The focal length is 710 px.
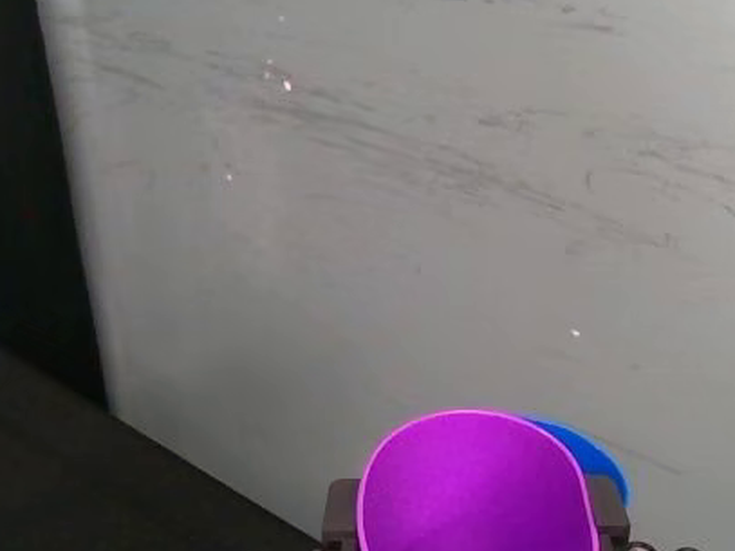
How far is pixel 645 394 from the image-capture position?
55.3 centimetres

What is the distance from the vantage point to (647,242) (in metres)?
0.510

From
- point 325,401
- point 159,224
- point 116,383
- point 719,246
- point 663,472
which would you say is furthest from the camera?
point 116,383

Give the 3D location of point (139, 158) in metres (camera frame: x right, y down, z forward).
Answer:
(-0.268, -0.139, 0.864)

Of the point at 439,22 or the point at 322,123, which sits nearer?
the point at 439,22

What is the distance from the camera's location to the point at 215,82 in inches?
29.06

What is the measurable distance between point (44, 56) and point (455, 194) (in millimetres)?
520

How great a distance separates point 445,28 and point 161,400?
69.6cm

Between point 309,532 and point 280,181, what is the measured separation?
465 mm

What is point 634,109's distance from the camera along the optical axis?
0.484 m

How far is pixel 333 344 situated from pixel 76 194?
0.424 m

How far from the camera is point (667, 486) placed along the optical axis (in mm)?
569

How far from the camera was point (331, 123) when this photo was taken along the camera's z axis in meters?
0.661

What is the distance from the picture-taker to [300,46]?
0.652 meters

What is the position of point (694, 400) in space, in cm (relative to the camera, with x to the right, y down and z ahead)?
(25.1, 9.6, 52.7)

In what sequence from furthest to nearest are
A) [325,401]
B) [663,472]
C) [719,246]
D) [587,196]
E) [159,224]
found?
[159,224]
[325,401]
[663,472]
[587,196]
[719,246]

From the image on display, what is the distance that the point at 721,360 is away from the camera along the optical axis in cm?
50.4

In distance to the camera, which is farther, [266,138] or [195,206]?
[195,206]

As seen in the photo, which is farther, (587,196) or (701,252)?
(587,196)

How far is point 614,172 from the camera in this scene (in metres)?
0.507

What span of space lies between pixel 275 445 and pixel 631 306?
51.6 cm

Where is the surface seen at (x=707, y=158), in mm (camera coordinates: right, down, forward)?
(229, -79, 464)
